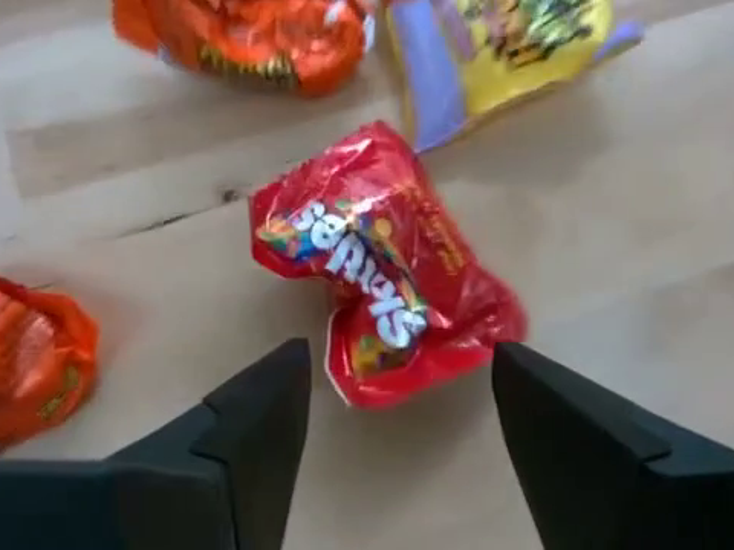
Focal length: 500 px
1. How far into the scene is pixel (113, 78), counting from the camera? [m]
approximately 0.163 metres
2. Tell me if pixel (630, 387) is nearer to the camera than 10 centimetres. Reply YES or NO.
NO
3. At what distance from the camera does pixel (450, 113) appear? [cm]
approximately 15.6 centimetres
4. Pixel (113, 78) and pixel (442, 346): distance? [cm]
approximately 13.7 centimetres
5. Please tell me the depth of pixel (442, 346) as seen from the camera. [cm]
approximately 13.8 centimetres
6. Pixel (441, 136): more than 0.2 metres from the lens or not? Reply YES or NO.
NO
